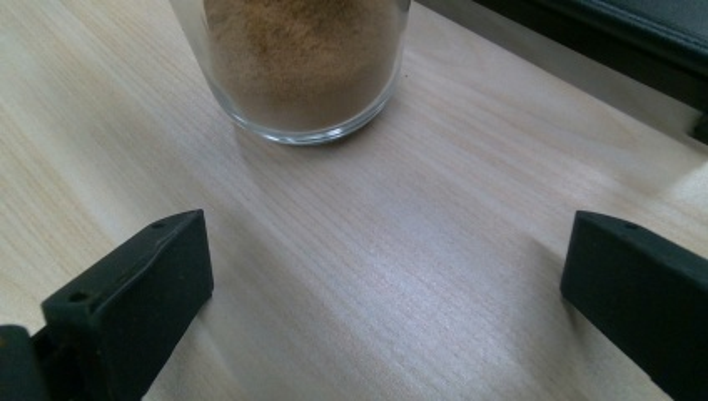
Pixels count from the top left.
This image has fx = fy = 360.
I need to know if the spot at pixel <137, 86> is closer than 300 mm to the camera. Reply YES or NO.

YES

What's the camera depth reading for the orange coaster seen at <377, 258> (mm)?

I can't see the orange coaster here.

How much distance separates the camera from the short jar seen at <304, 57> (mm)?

Around 116 mm.

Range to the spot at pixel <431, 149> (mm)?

Roughly 159 mm from the viewpoint.

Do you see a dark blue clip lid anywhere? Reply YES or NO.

NO

